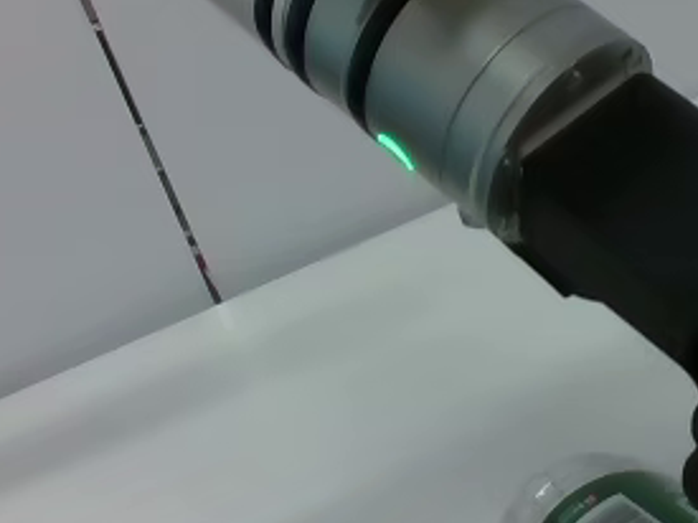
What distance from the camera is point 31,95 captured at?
82.9 centimetres

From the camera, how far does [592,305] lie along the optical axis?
26.37 inches

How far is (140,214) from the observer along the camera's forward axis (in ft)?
2.820

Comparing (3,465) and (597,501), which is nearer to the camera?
(597,501)

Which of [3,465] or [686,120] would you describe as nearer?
[686,120]

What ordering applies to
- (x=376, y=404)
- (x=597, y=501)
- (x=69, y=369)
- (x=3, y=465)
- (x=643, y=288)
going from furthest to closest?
(x=69, y=369), (x=3, y=465), (x=376, y=404), (x=597, y=501), (x=643, y=288)

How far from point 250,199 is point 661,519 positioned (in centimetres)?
54.0

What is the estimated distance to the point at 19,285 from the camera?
33.41 inches

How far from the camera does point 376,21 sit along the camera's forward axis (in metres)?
0.352

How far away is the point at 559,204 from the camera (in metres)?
0.325

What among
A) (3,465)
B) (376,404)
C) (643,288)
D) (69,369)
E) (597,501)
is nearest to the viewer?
(643,288)

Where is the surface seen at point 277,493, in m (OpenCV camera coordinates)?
(-0.028, 0.091, 0.610)

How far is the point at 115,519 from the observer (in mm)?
646

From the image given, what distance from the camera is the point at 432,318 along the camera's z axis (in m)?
0.729

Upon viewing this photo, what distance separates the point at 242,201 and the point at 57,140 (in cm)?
10.7

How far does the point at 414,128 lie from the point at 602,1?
1.900 feet

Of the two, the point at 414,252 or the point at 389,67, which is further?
the point at 414,252

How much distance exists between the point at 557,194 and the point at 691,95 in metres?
0.629

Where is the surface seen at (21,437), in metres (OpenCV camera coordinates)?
(-0.160, 0.087, 0.781)

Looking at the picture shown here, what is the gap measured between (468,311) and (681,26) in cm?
29.2

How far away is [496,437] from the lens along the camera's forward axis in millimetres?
584

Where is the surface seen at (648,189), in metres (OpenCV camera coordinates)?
(0.063, -0.015, 0.322)

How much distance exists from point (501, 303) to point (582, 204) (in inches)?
15.51
